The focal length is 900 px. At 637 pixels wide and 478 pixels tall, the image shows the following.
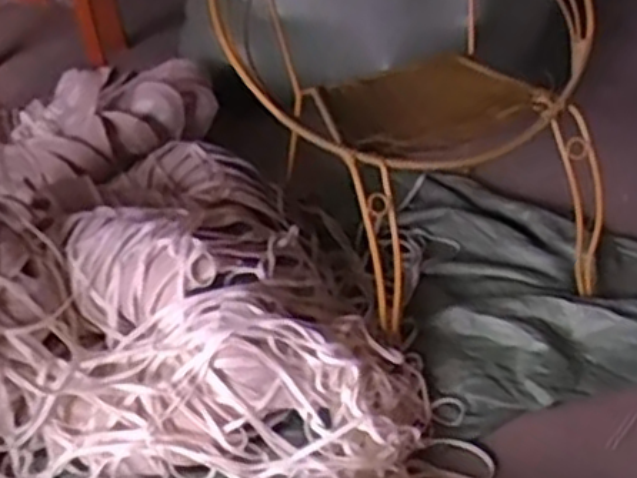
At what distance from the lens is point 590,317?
135.4 cm

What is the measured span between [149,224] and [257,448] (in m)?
0.327

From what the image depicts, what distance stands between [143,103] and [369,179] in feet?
2.029

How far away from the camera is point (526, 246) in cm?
156.9

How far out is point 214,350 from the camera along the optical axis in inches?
45.22

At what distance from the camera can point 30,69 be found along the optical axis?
7.281 feet

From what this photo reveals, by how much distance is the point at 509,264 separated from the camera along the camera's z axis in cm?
153.9

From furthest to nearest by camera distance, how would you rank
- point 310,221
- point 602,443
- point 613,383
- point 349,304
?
point 310,221, point 349,304, point 613,383, point 602,443

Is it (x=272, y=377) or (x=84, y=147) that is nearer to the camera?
(x=272, y=377)

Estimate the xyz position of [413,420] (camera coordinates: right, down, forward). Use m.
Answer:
(0.134, 0.254, 1.268)

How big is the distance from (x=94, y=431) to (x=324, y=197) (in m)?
0.643

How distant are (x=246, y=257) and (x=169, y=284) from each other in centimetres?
11.7

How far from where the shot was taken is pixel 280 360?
117.7 cm

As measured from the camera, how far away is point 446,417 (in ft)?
4.203

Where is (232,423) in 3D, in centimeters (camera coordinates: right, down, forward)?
(-10.9, 23.5, 117.4)

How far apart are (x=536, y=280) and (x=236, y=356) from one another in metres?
0.585

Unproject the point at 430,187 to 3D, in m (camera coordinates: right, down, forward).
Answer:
(0.221, -0.101, 1.759)

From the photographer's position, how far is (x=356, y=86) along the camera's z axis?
4.818ft

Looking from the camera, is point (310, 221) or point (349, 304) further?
point (310, 221)

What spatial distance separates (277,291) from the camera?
1.242 m

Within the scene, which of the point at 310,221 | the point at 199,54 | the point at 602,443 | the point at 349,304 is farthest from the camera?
the point at 199,54

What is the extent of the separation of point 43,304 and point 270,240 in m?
0.330
